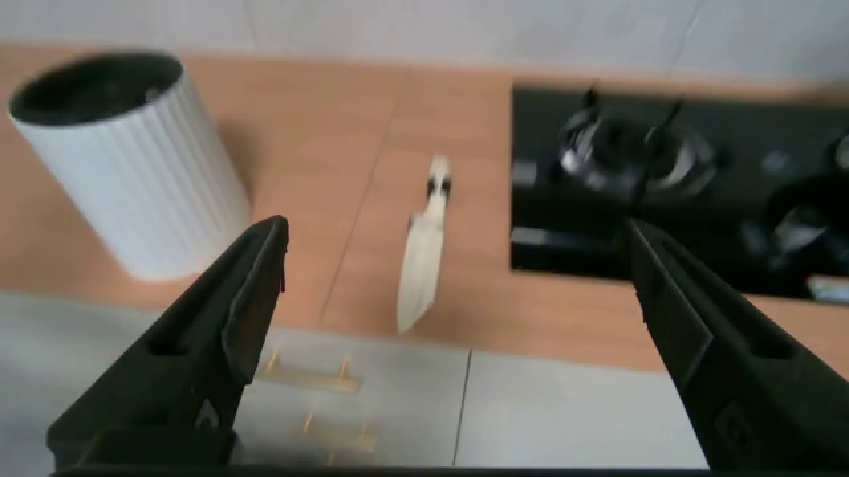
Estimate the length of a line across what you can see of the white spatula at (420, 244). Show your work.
Actual size ~ 4.0 cm
Opposite edges: (407, 243), (441, 247)
Size in the image = sqrt((441 - 407)**2 + (247 - 243)**2) = 34 px
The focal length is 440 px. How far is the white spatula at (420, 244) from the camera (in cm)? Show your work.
Distance = focal length * actual size / size in the image = 440 * 4.0 / 34 = 51.8 cm
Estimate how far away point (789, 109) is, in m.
0.700
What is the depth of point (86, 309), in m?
0.464
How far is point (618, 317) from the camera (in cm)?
45.6
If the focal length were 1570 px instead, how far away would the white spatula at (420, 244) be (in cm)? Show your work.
Distance = focal length * actual size / size in the image = 1570 * 4.0 / 34 = 184.7 cm
